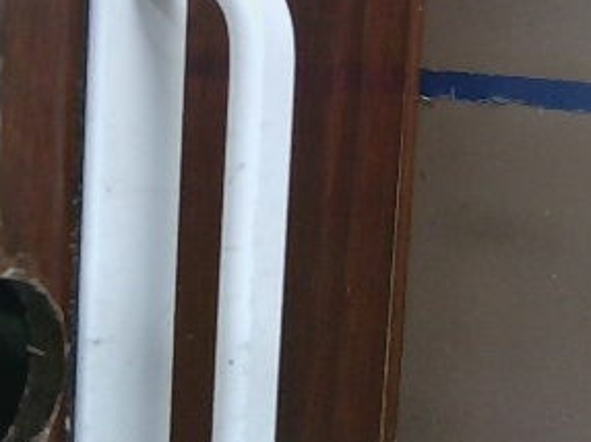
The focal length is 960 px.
Find how much deeper the point at (15, 409) is than the point at (5, 65) in this image.
1) 5 centimetres
2) 3 centimetres
Answer: 2
Am I right that the point at (538, 219) is closer to the camera than the point at (232, 343), or not?
1) Yes
2) No
Answer: 2
How do the point at (507, 399) and the white bar handle at pixel (240, 310) compare, which is closer to the camera?
1) the point at (507, 399)
2) the white bar handle at pixel (240, 310)
Answer: 2
What distance separates the point at (360, 412) from the camera?
1) 49 centimetres
2) 75 centimetres
3) 32 centimetres
4) 21 centimetres
Answer: 3
I'd like the distance from the camera to the point at (27, 65).
1) 10 centimetres
2) 17 centimetres
Answer: 2
How far does the point at (27, 65) sit from the white bar handle at pixel (240, 310)?
1) 21 centimetres
2) 6 centimetres
3) 11 centimetres
4) 3 centimetres
Answer: 2
